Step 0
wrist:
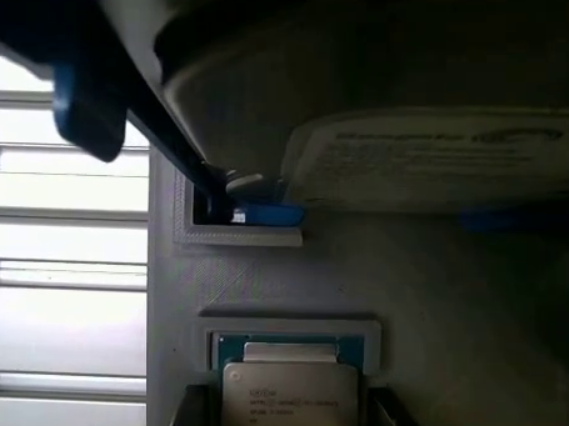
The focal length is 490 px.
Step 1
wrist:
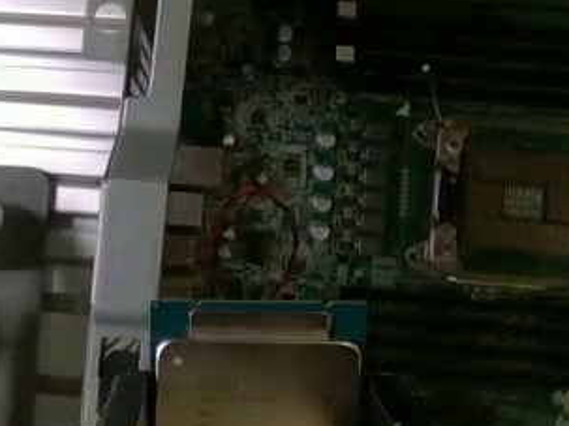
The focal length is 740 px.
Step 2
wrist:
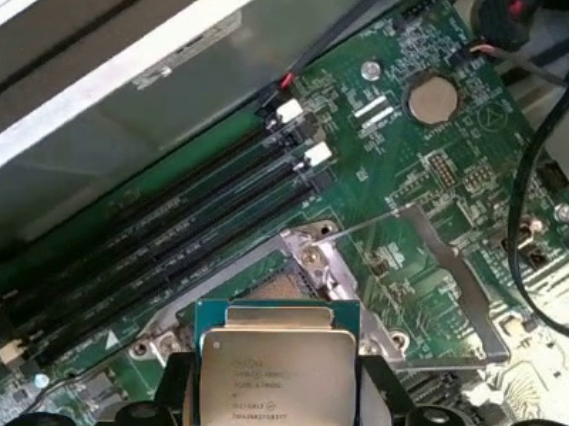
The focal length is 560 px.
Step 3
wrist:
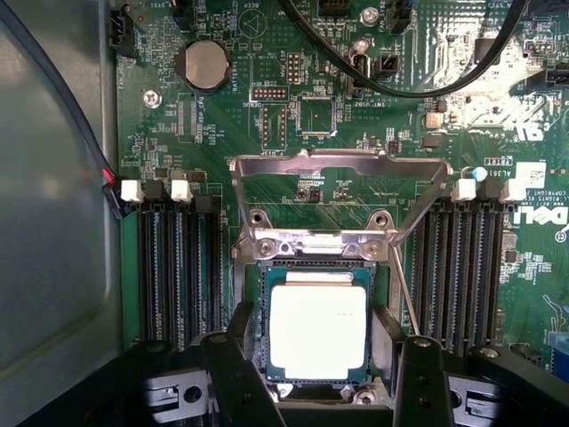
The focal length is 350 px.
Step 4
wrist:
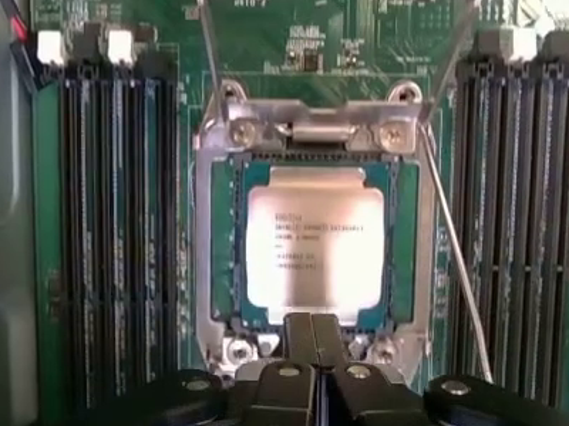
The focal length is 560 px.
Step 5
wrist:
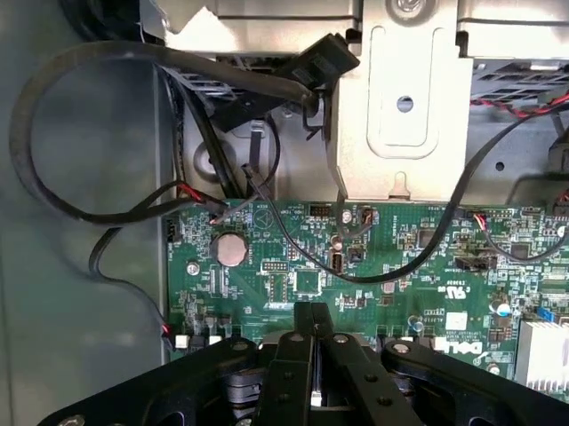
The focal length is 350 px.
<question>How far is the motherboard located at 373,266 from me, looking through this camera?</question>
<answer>22.0 cm</answer>
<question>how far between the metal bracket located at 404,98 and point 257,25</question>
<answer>6.0 cm</answer>
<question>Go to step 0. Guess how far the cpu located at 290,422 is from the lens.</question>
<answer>14.1 cm</answer>
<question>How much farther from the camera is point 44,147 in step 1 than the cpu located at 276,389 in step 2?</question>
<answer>21.4 cm</answer>
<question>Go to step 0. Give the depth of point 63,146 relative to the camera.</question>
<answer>16.5 cm</answer>
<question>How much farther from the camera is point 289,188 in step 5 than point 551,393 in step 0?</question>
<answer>6.4 cm</answer>
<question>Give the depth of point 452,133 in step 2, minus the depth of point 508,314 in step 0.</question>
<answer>8.0 cm</answer>
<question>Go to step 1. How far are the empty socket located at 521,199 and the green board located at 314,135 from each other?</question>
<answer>9.8 cm</answer>
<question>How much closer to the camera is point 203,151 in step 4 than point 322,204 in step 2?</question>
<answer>6.6 cm</answer>
